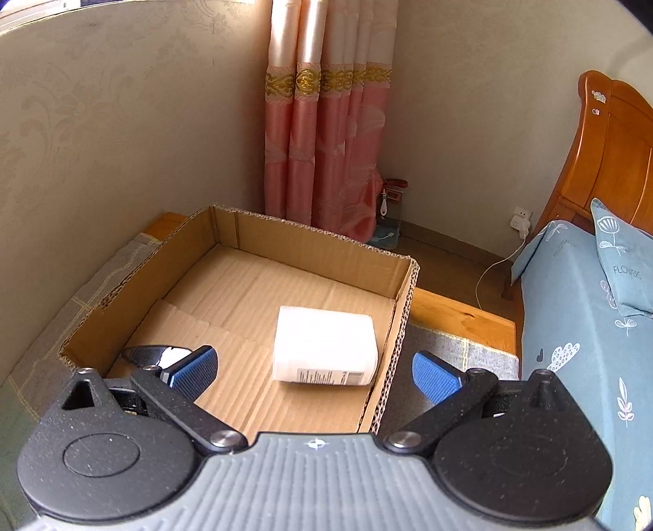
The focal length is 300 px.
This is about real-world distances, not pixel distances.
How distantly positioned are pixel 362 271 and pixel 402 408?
0.15 meters

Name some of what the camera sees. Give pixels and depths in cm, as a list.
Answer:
- white plastic bottle (324, 345): 24.6 cm

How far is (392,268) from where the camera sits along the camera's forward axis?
32.1 cm

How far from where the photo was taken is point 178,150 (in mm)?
441

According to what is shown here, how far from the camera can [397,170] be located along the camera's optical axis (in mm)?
1210

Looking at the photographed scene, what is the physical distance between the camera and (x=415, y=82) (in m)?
0.94

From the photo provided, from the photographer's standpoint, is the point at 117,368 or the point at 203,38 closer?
the point at 117,368

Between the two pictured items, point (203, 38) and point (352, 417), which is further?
point (203, 38)

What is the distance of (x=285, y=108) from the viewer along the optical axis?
1.759 feet

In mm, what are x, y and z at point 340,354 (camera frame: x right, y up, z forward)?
(20, -60, 241)

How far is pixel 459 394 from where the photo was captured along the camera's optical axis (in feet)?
0.24

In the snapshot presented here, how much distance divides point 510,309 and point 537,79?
0.91 meters

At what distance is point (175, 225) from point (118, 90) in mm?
234

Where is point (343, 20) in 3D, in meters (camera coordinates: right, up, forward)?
(0.057, 0.530, 0.451)

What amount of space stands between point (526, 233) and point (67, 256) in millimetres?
1456

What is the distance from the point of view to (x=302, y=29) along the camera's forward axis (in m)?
0.42

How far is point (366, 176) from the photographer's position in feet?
3.13

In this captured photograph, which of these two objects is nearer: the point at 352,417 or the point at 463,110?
the point at 352,417
